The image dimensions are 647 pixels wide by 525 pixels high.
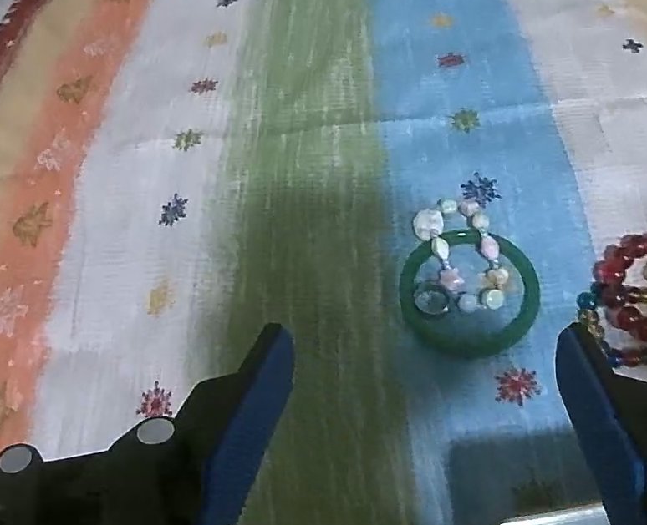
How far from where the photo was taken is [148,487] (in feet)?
0.238

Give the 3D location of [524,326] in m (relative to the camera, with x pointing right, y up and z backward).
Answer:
(0.101, -0.034, -0.246)

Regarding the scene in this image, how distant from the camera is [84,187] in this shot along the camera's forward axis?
13.38 inches

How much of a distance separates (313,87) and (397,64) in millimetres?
64

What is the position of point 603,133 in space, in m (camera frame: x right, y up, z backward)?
(0.178, 0.082, -0.286)

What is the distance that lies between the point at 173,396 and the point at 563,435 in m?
0.196

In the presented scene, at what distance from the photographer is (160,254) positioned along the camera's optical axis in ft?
0.987

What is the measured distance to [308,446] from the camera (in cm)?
23.4

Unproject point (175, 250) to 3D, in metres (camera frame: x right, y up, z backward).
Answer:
(-0.089, 0.006, -0.300)

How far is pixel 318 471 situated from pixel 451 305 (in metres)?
0.108

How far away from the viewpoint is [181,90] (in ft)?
1.217

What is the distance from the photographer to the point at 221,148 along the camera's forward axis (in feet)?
1.096

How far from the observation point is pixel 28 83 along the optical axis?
42.6cm

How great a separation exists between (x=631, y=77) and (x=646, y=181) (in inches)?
3.78

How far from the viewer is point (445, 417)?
0.232m

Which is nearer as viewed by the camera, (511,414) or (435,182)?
(511,414)

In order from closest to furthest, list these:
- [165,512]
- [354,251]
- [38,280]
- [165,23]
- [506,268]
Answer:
[165,512] → [506,268] → [354,251] → [38,280] → [165,23]

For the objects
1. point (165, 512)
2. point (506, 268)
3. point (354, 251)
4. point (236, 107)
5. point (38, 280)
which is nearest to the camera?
point (165, 512)

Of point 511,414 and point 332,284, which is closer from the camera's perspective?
point 511,414

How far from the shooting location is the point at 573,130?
0.292 metres

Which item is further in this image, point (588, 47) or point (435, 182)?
point (588, 47)

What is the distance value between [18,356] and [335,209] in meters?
0.227

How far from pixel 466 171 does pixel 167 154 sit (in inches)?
7.88
